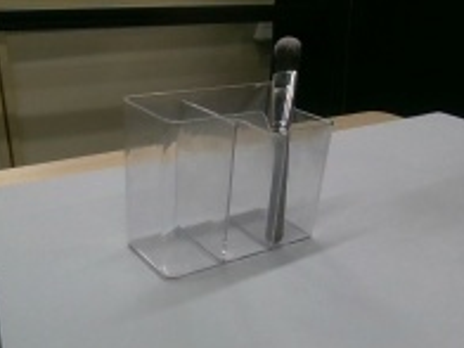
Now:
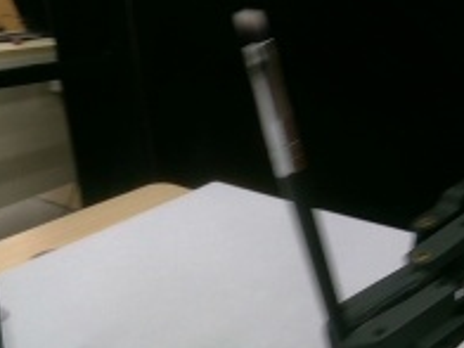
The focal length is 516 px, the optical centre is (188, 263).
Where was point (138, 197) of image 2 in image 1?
[358, 119]
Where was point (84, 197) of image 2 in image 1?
hidden
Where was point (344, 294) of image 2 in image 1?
out of view
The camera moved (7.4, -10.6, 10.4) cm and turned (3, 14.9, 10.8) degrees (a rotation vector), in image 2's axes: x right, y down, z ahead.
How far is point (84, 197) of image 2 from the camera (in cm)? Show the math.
Same point in image 1: hidden, so can't triangulate
Estimated depth ≈ 149.0 cm
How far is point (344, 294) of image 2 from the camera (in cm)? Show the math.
Same point in image 1: out of view, so can't triangulate
Estimated depth ≈ 42.7 cm
